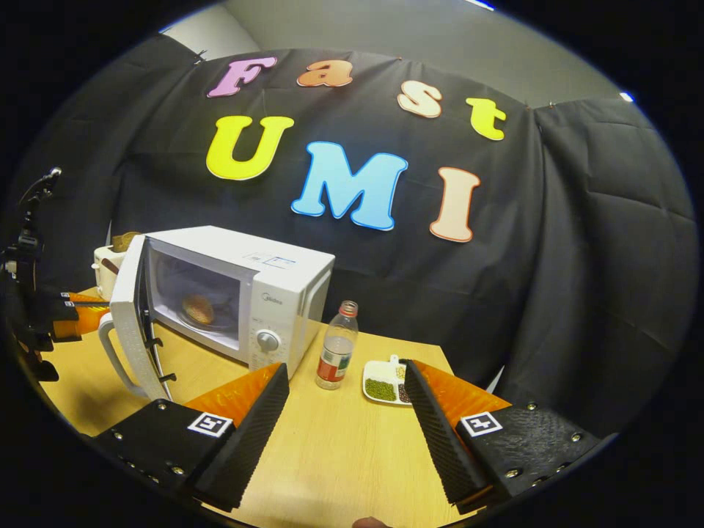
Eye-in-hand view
### Looking at this photo, what's the depth of the plastic bottle at (336, 346), in inches? Leave out the unit.
16.2

### dist the point at (501, 261) to the point at (253, 435), in inches? Leave out the unit.
34.5

### For this image, is the point at (387, 160) less than 57 inches away from the camera?
yes

### Figure out whether the desk at (347, 446) or the point at (501, 261) is nearer the camera.
desk at (347, 446)

### Depth reading at the point at (253, 435), in inches? Leave out the unit.
2.6

### How far does the camera sit from the point at (545, 221), in inches? Leave out the unit.
23.8

### What distance is the point at (488, 132) from the camera at, in inches? Leave out the unit.
26.3

